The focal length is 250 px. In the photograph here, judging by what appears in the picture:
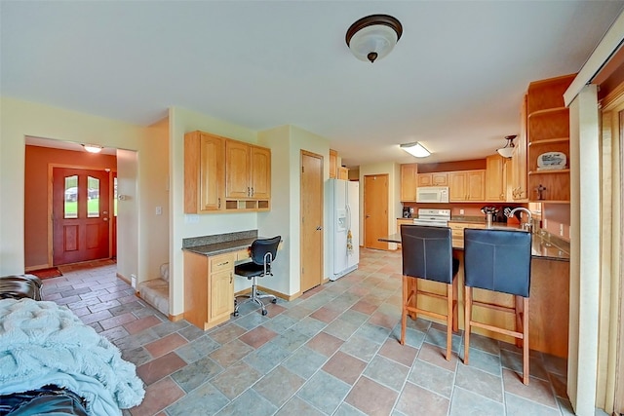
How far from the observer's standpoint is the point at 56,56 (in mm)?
1872

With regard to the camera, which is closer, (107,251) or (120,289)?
(120,289)

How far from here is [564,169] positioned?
2180 millimetres

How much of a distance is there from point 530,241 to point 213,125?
3.51 metres

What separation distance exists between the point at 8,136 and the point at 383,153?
5582 mm

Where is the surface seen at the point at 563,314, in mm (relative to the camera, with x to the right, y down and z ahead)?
(2206, 934, 2211)

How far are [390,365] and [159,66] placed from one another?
10.2ft

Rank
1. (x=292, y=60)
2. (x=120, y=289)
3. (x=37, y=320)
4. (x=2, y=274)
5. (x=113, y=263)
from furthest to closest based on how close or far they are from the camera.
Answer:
1. (x=113, y=263)
2. (x=120, y=289)
3. (x=2, y=274)
4. (x=292, y=60)
5. (x=37, y=320)

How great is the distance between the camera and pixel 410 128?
3.68 metres

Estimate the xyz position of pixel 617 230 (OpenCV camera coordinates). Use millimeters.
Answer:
(1944, 143, 1601)

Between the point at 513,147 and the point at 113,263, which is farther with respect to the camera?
the point at 113,263

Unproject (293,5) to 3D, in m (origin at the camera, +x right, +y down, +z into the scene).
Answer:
(-0.10, -1.11, 1.38)

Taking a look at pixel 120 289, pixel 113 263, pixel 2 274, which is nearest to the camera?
pixel 2 274

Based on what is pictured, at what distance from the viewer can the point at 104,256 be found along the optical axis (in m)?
5.78

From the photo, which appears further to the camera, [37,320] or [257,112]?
[257,112]

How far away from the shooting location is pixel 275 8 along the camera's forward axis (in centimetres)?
140

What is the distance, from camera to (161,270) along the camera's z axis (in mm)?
3834

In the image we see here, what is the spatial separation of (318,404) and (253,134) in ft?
11.1

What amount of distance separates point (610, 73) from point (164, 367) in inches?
156

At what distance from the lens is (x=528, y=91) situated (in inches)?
93.5

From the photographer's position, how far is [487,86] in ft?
7.73

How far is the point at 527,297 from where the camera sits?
1947 mm

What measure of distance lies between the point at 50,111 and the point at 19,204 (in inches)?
41.5
